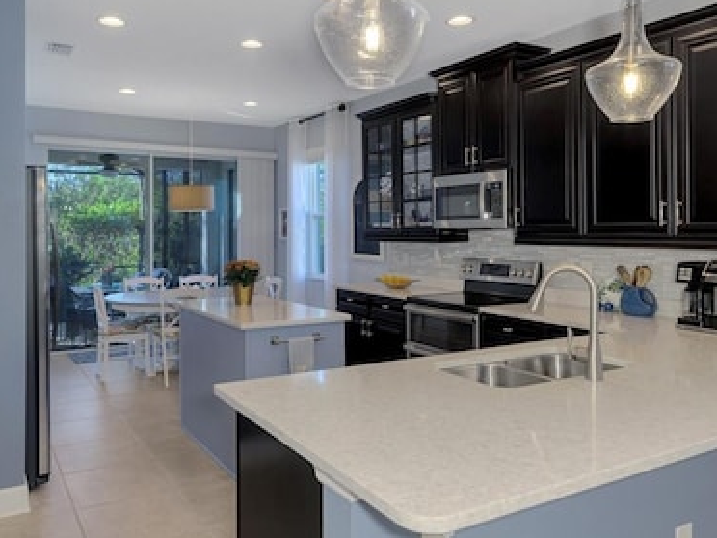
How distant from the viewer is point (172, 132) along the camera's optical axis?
6.87 meters

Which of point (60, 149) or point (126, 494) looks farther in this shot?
point (60, 149)

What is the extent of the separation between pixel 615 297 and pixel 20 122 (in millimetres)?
3348

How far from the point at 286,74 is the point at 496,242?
216 centimetres

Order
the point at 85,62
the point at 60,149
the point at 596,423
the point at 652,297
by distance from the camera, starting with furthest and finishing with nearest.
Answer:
the point at 60,149
the point at 85,62
the point at 652,297
the point at 596,423

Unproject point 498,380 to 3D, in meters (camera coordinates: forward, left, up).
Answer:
(2.42, -0.51, -0.41)

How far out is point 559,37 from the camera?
13.2ft

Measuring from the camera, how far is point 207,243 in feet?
24.2

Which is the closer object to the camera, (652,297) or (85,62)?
(652,297)

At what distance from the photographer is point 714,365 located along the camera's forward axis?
2371 mm

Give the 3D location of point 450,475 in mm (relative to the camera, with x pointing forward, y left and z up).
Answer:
(1320, -181, -415)

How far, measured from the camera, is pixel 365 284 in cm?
555

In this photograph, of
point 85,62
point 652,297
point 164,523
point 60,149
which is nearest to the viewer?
point 164,523

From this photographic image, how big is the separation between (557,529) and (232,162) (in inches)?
246

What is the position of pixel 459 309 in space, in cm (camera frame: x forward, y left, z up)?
(396, -62, -24)

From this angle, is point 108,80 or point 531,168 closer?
point 531,168

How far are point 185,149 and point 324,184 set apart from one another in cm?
169

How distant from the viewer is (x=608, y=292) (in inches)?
148

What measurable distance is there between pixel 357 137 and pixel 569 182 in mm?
2832

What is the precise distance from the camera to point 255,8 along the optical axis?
344 centimetres

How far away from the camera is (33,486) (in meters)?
3.24

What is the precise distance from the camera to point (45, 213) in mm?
3244

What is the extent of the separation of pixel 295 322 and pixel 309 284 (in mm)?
3642
